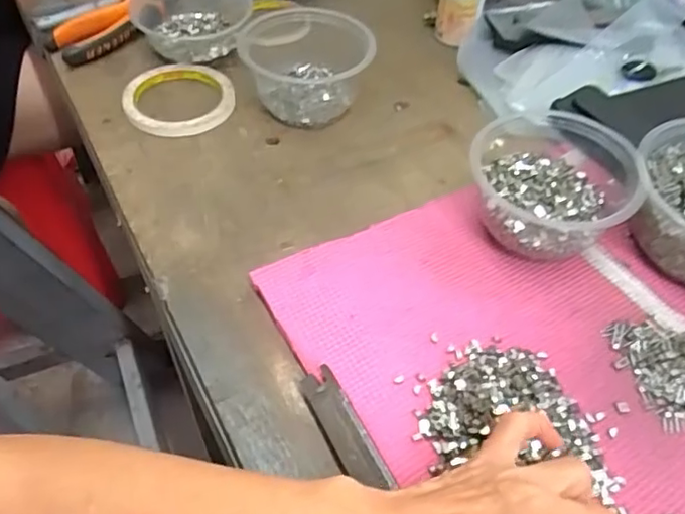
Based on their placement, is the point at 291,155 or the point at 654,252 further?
the point at 291,155

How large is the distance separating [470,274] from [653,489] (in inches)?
6.69

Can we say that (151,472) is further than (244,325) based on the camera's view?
No

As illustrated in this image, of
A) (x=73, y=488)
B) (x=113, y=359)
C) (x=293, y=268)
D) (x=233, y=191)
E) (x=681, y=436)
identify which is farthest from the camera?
(x=113, y=359)

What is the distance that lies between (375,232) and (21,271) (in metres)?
0.56

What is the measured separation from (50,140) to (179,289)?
58.3cm

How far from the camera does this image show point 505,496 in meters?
0.26

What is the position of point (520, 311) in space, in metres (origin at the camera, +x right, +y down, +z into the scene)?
(0.120, 0.037, 0.409)

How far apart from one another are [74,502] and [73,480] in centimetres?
1.3

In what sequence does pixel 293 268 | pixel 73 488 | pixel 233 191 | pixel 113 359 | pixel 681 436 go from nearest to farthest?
pixel 73 488 → pixel 681 436 → pixel 293 268 → pixel 233 191 → pixel 113 359

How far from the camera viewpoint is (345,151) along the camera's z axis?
1.699 ft

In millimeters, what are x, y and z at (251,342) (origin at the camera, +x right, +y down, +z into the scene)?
(-59, 55, 395)

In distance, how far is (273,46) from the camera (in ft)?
1.97

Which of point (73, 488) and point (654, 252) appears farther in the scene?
point (654, 252)

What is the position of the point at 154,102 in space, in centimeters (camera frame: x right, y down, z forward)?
(-17.0, -14.0, 55.0)

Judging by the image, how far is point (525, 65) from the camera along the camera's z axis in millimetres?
596

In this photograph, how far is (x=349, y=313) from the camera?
0.40 metres

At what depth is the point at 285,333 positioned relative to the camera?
38.9 centimetres

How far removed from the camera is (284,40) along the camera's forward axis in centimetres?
60.1

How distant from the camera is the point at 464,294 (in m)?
0.42

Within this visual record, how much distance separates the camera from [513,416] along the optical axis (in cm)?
30.5

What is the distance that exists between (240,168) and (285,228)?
77 mm

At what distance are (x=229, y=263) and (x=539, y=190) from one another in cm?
22.9
